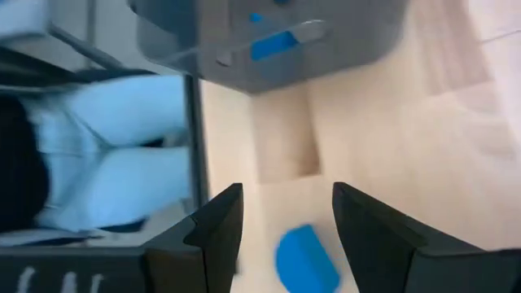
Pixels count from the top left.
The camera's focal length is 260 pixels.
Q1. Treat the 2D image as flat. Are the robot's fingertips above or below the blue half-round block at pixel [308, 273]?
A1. Above.

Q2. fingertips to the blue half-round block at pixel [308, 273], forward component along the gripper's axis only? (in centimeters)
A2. Approx. 1.0 centimeters.

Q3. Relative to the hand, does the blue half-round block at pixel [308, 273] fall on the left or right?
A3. Right.

